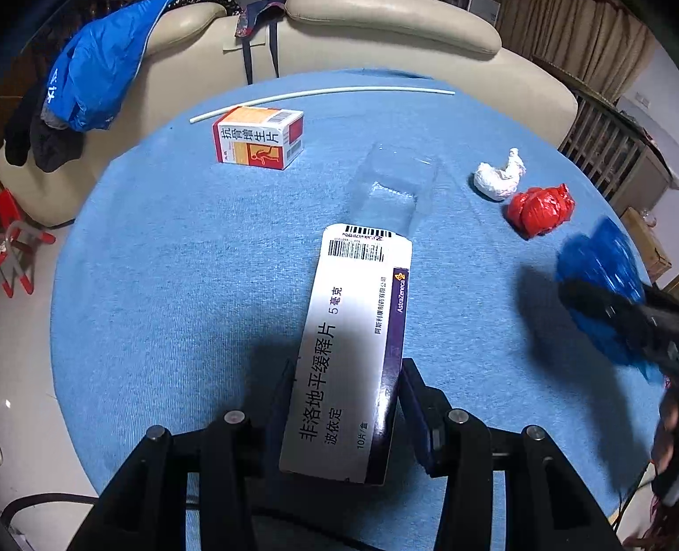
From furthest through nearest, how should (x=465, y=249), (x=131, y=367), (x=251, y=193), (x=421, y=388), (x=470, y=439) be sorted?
(x=251, y=193), (x=465, y=249), (x=131, y=367), (x=421, y=388), (x=470, y=439)

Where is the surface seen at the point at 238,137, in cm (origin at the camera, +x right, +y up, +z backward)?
(-9.7, 13.5, -22.5)

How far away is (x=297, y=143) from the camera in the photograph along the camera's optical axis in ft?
0.82

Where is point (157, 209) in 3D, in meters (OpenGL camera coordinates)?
(-0.172, 0.065, -0.210)

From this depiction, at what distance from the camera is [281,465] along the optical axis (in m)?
0.09

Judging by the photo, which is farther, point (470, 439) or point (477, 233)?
point (477, 233)

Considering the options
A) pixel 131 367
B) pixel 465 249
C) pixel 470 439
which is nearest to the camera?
pixel 470 439

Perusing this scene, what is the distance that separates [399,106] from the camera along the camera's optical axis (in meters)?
0.38

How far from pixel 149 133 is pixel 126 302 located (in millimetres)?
759

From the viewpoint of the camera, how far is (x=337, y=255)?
0.434ft

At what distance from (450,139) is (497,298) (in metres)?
0.26

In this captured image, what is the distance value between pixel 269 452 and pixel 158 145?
398 millimetres

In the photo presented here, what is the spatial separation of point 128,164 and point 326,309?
1.152ft

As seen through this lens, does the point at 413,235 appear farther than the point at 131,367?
Yes

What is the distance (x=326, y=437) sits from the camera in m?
0.10

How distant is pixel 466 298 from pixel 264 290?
0.14 meters

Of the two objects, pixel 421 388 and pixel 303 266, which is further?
pixel 303 266

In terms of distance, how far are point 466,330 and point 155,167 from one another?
357 mm

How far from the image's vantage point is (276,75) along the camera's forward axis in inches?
20.84

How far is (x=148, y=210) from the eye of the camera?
210 mm

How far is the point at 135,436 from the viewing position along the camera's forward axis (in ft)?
0.35

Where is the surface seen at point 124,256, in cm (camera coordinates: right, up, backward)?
(-18.3, 2.0, -17.8)

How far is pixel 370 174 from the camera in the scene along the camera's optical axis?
0.25 metres
